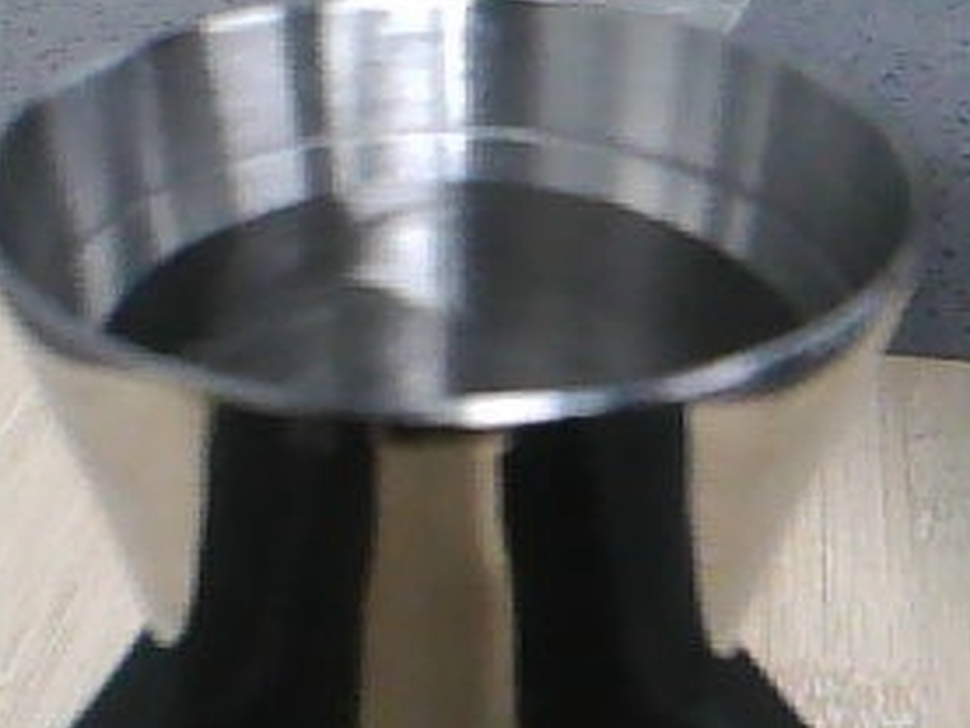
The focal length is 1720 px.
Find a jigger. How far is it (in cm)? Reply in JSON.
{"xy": [456, 320], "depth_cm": 10.5}
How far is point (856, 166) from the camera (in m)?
0.09
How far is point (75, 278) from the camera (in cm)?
9.3
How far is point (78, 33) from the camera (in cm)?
46.9
